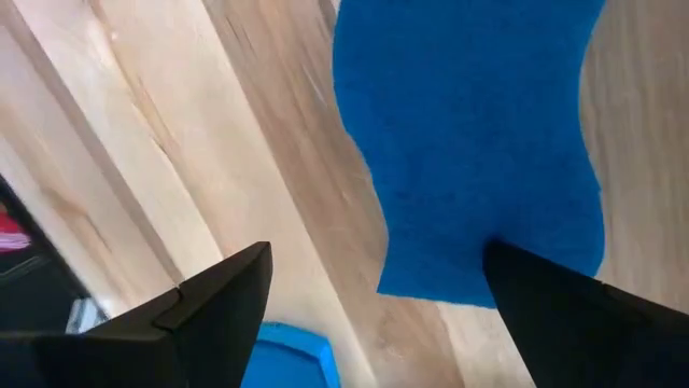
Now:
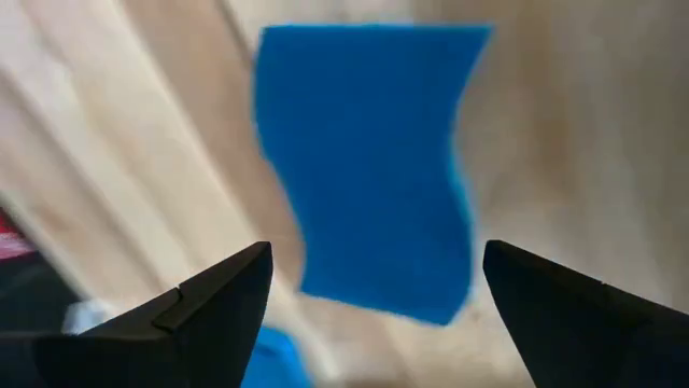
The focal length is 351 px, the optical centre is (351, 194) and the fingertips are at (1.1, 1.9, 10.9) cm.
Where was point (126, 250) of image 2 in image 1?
[147, 241]
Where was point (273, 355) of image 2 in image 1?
[313, 360]
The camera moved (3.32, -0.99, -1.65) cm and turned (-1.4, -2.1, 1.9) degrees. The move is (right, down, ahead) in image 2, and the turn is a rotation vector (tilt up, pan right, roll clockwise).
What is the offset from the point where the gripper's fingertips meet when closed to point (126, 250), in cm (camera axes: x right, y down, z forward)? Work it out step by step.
In image 1: (147, 241)
Lens distortion: small
Without the rotation = (147, 241) rotated by (1.4, 2.1, -1.9) degrees = (166, 238)
Shift in x = 166 - 126 = 40 px
Pixels from centre = 166 - 351 = -185 px
Depth = (focal length × move right - pixels from centre × move ahead) / shift = (351 × 3.32 - (-185) × (-1.65)) / 40 = (1165.32 - 305.25) / 40 = 860.07 / 40 = 21.5 cm
Right of the camera ≈ -14.0 cm
Down from the camera ≈ 3.5 cm
Offset = (right, down, depth) - fingertips = (-14.0, 3.5, 21.5) - (1.1, 1.9, 10.9) = (-15.1, 1.6, 10.6) cm
Would closing now pinch that exact spot? no
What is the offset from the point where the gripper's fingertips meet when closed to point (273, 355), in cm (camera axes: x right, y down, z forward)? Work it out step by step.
In image 1: (313, 360)
Lens distortion: small
Without the rotation = (313, 360) rotated by (1.4, 2.1, -1.9) degrees = (332, 350)
Shift in x = 332 - 273 = 59 px
Pixels from centre = 332 - 351 = -19 px
Depth = (focal length × move right - pixels from centre × move ahead) / shift = (351 × 3.32 - (-19) × (-1.65)) / 59 = (1165.32 - 31.35) / 59 = 1133.97 / 59 = 19.2 cm
Right of the camera = (x - centre x) × depth / focal length = (273 - 351) × 19.2 / 351 = -4.3 cm
Down from the camera = (y - centre y) × depth / focal length = (355 - 194) × 19.2 / 351 = 8.8 cm
Offset = (right, down, depth) - fingertips = (-4.3, 8.8, 19.2) - (1.1, 1.9, 10.9) = (-5.4, 6.9, 8.3) cm
Would closing now pinch that exact spot? no
